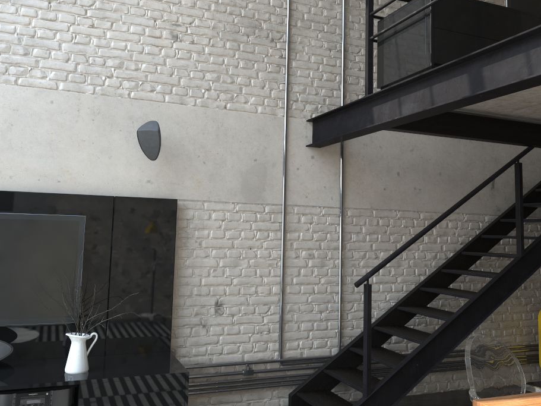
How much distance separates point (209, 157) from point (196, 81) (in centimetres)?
65

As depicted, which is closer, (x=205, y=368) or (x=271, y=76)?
(x=205, y=368)

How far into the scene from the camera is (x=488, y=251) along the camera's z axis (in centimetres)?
550

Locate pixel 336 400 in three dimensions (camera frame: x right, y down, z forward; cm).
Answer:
(51, 152, 416)

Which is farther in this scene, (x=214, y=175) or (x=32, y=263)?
(x=214, y=175)

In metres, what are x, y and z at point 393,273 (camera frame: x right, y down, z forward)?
(1.16, 0.66, 5.02)

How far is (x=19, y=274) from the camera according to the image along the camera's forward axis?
3656 millimetres

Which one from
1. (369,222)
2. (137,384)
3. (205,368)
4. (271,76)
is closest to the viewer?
(137,384)

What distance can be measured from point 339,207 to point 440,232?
3.87ft

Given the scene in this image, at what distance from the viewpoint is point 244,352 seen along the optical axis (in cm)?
443

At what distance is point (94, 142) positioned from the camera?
13.2ft

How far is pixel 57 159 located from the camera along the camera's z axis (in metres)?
3.92

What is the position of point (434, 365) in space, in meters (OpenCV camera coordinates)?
(1.23, 1.22, 4.03)

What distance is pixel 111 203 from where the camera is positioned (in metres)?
3.97

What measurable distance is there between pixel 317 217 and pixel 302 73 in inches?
51.9

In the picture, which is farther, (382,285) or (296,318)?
(382,285)

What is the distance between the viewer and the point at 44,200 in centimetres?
379

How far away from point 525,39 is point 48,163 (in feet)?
10.7

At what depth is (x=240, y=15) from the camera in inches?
178

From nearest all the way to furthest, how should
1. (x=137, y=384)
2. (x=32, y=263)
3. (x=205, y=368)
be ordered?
1. (x=137, y=384)
2. (x=32, y=263)
3. (x=205, y=368)

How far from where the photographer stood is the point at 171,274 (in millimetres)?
4126

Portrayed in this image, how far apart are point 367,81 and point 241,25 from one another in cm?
135

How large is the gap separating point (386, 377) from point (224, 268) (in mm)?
1500
